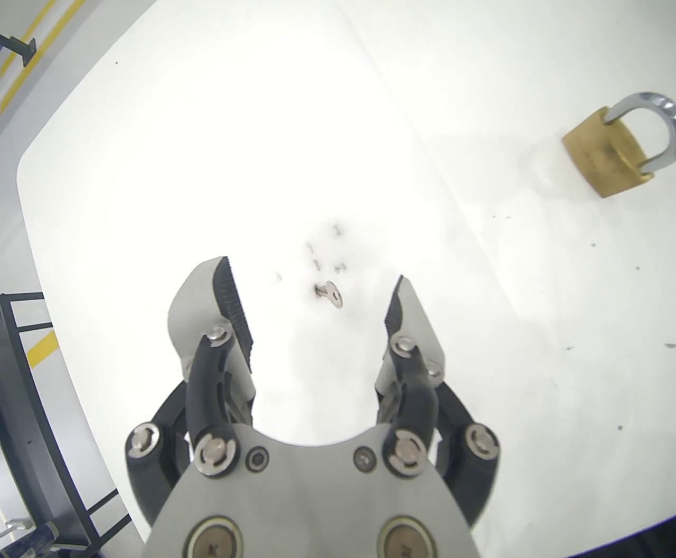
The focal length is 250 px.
camera-to-spot at pixel column 141, row 34 distance: 23.3 cm
camera-to-key located at column 330, row 294 distance: 19.1 cm
the spot at pixel column 505, row 168 z-depth: 15.6 cm
more remote of the spot at pixel column 155, row 398 and the white table located at column 263, row 132: the spot at pixel column 155, row 398
the spot at pixel column 574, row 458 depth from viewpoint: 15.0 cm
depth to the spot at pixel column 510, row 467: 16.2 cm
